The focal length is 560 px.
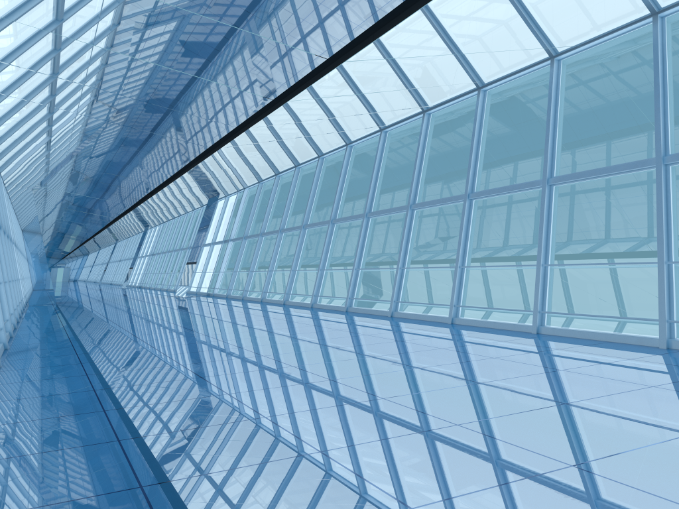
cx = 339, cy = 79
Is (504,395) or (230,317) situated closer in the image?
(504,395)

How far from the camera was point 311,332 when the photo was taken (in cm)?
930

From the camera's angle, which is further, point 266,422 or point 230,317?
point 230,317

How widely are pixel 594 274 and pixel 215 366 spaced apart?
171 ft

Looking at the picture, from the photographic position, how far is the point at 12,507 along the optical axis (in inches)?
105

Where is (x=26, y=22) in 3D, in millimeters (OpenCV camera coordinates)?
(-4165, -757, 7479)

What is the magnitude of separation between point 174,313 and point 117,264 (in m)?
47.5

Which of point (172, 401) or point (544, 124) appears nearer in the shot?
point (172, 401)

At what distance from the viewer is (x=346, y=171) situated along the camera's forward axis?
16.5m

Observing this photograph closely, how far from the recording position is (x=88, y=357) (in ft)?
24.2

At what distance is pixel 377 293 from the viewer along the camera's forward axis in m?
37.2

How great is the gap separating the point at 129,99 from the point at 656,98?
8387 mm

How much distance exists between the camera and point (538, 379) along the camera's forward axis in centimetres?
507

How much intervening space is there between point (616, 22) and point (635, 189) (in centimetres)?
5317

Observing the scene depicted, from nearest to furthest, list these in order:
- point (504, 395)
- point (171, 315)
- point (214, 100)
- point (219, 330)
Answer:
point (504, 395) < point (214, 100) < point (219, 330) < point (171, 315)

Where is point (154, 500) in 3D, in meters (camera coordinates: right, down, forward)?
(-0.89, 2.02, 2.69)

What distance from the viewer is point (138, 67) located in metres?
8.42

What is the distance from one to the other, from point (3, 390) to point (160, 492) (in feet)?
12.0

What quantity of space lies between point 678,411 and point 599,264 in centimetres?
402

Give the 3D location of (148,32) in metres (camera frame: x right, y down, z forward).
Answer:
(-2.46, -0.60, 7.23)

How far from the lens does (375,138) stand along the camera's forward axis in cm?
4408

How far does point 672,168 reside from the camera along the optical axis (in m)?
55.3

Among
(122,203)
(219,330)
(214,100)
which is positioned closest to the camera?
(214,100)
